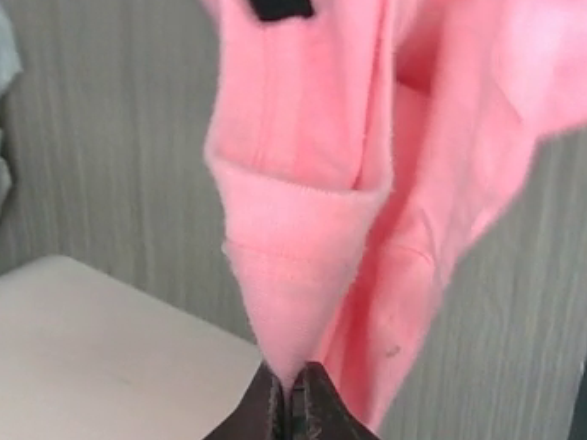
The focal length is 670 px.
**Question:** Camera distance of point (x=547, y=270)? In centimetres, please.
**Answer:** Approximately 29.7 cm

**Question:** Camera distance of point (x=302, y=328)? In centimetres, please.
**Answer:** Approximately 14.6 cm

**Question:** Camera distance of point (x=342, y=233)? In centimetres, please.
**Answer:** Approximately 15.5 cm

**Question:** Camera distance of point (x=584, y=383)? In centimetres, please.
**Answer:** Approximately 30.6 cm

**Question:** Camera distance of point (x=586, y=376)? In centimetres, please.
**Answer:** Approximately 30.6 cm

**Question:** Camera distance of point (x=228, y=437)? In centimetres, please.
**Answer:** Approximately 9.5 cm

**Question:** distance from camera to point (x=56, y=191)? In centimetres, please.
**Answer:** Approximately 36.3 cm

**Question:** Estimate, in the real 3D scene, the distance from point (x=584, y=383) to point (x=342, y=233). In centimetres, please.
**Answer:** Approximately 21.1 cm

